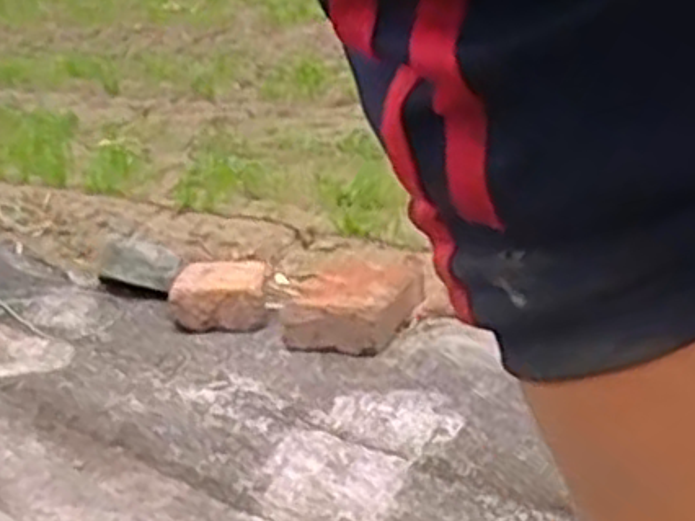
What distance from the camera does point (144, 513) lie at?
88.3 cm

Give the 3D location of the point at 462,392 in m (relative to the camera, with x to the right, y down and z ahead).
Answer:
(0.112, 0.132, 1.023)

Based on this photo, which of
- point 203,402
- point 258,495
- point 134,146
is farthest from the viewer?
point 134,146

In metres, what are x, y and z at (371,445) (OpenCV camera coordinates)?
(0.021, 0.175, 0.962)

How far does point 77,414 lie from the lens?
1075 millimetres

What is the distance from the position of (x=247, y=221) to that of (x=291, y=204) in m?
0.131

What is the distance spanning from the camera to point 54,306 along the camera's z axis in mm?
1374

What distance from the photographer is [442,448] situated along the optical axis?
0.943m

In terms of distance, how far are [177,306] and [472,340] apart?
0.364 m

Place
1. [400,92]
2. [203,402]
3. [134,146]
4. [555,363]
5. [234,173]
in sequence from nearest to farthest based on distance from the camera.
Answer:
1. [400,92]
2. [555,363]
3. [203,402]
4. [234,173]
5. [134,146]

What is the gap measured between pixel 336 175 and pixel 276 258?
0.481 m

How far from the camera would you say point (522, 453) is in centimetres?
91.5

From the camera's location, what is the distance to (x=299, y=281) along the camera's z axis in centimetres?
172.2

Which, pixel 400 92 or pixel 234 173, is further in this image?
pixel 234 173

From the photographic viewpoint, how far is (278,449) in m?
0.970

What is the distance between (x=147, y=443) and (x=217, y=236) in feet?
3.262

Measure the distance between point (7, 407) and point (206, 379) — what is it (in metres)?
0.226

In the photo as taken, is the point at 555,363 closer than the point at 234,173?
Yes

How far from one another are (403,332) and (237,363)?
0.641 feet

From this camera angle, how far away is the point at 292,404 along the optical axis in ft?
3.425

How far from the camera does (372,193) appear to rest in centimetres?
206.3

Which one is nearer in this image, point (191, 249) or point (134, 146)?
point (191, 249)

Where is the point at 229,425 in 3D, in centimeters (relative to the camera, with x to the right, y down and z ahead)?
(-12.1, 16.8, 101.8)
